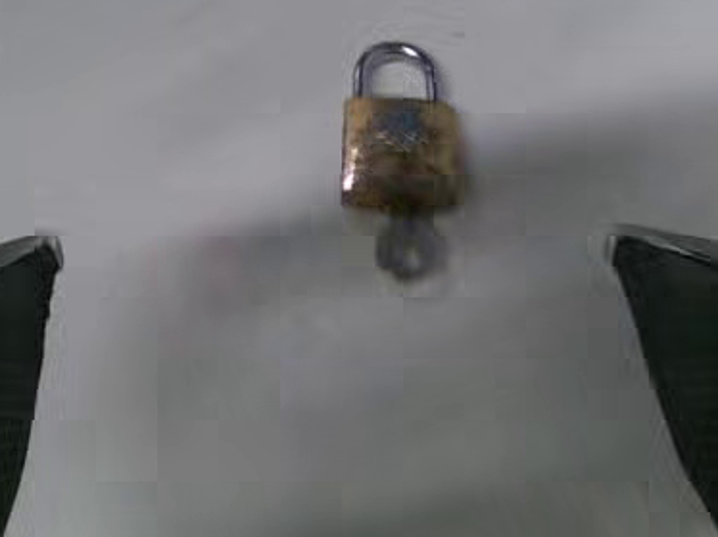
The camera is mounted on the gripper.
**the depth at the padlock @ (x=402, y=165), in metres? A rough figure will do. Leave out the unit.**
0.15

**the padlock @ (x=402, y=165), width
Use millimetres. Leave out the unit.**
24

